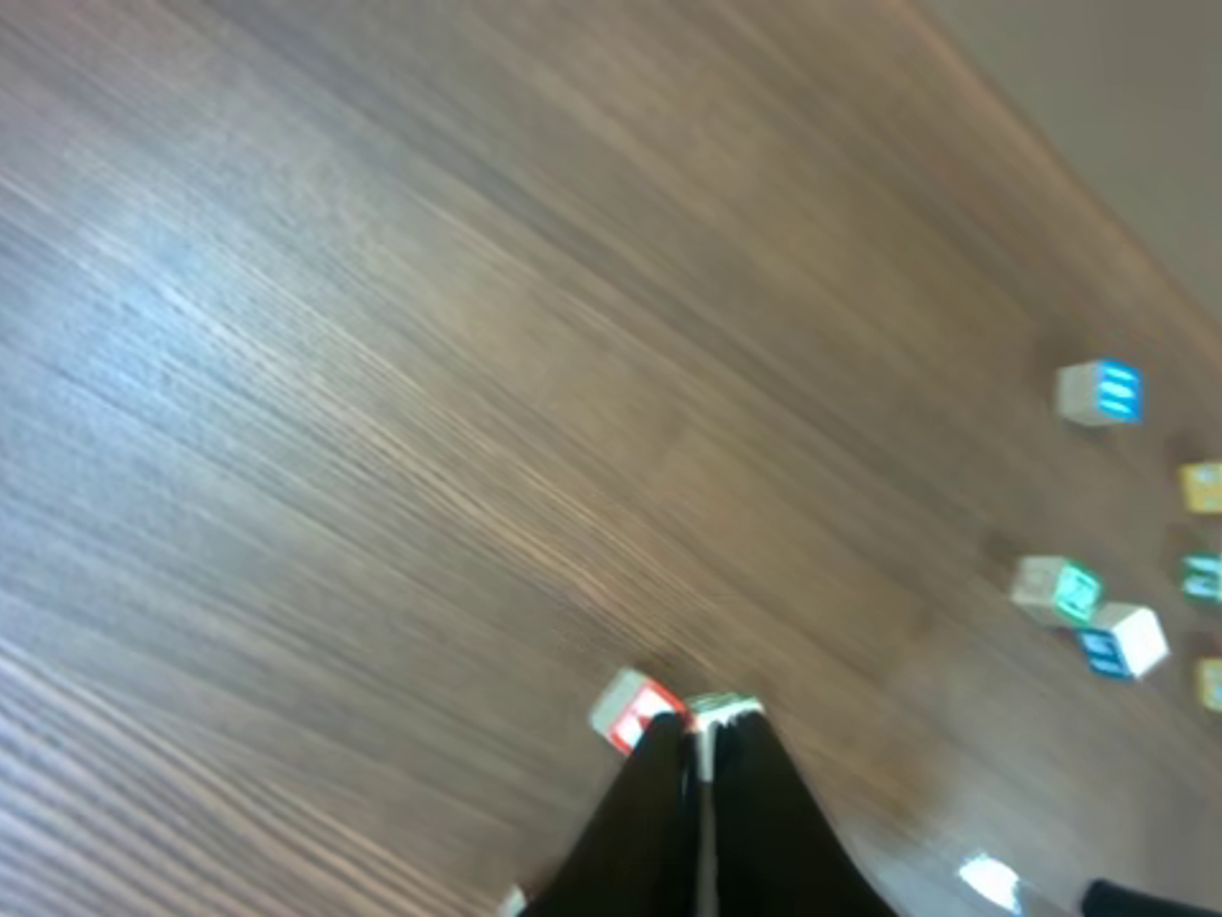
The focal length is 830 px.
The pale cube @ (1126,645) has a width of 4.5cm.
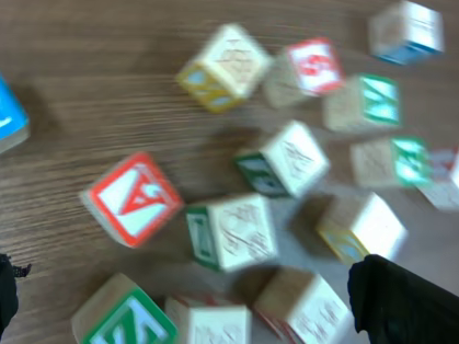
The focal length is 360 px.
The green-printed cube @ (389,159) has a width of 3.0cm.
